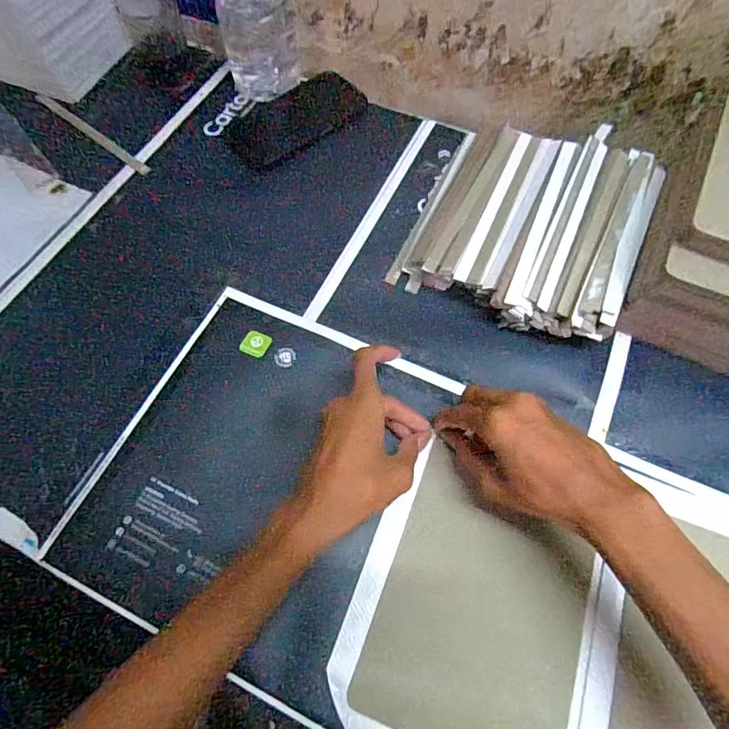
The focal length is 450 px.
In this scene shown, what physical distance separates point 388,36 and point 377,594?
24.80 inches

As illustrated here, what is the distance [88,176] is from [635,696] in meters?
0.707

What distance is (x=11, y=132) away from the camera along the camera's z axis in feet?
1.802

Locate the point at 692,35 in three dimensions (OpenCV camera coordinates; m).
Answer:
(0.329, -0.330, 0.456)

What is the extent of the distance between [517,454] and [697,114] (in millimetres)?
486

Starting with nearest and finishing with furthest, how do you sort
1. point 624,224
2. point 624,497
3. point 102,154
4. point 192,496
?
point 624,497 → point 192,496 → point 624,224 → point 102,154

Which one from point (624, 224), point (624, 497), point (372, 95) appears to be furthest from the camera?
point (372, 95)

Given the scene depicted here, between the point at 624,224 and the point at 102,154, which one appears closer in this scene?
the point at 624,224

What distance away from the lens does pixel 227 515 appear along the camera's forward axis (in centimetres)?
37.1

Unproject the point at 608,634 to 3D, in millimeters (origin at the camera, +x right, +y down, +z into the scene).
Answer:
(179, 197, 331)

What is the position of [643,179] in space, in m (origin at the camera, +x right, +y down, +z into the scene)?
(0.285, -0.189, 0.464)

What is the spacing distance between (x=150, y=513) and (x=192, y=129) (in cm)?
44.6

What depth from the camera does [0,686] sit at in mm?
401

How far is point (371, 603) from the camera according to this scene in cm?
34.2

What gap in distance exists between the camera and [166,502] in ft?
1.221

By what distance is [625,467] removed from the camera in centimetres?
38.7

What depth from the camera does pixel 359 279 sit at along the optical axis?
18.33 inches

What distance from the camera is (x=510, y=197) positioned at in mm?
462

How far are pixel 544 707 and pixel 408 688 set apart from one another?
95 mm

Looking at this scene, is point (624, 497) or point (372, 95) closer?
point (624, 497)

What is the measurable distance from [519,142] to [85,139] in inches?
19.94

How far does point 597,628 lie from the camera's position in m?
0.333

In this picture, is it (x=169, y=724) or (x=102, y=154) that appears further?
(x=102, y=154)
